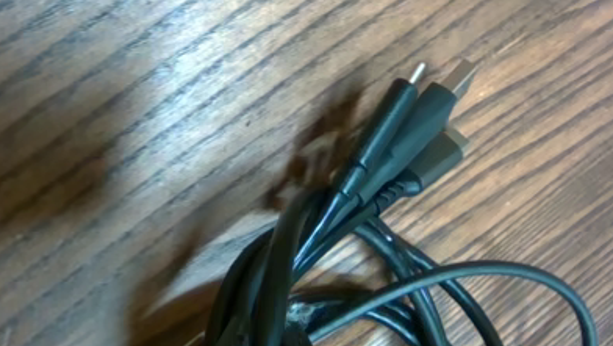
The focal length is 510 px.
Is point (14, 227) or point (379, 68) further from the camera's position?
point (379, 68)

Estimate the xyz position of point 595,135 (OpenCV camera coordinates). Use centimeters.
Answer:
(10.3, -1.4, 18.7)

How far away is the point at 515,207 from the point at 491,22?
6.2 centimetres

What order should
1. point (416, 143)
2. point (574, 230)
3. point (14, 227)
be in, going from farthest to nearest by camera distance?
point (574, 230) > point (416, 143) > point (14, 227)

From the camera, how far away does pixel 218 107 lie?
125 millimetres

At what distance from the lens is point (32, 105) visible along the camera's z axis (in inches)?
4.21

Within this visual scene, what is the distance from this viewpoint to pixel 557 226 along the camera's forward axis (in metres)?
0.187

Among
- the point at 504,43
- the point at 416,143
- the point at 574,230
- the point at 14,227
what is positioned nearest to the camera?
the point at 14,227

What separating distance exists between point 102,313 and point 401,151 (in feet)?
0.280

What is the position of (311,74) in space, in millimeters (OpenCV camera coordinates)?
(1, -26, 135)

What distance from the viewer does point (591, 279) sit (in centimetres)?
20.2

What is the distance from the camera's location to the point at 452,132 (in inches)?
5.73

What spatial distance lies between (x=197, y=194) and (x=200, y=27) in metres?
0.041

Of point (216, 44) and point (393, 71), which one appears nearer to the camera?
point (216, 44)

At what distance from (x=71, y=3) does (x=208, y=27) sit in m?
0.031

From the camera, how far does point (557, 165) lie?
0.182m

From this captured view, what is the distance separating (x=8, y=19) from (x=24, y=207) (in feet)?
0.134

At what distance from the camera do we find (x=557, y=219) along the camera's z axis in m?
0.187

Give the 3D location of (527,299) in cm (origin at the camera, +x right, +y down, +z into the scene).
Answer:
(7.9, 4.5, 18.8)

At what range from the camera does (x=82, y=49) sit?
109 millimetres

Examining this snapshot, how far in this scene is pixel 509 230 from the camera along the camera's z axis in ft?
0.581

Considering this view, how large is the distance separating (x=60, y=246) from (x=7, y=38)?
48 mm

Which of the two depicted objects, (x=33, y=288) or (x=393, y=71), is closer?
(x=33, y=288)
